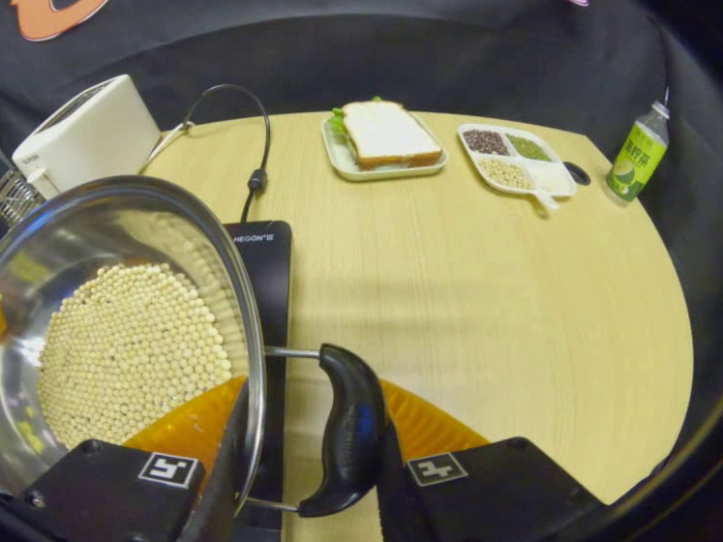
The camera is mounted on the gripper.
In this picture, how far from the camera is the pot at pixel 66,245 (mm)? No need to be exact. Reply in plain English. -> Looks like 163 mm.
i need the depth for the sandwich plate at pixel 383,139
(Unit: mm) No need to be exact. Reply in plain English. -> 348 mm.
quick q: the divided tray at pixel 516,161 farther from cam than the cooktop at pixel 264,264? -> Yep.
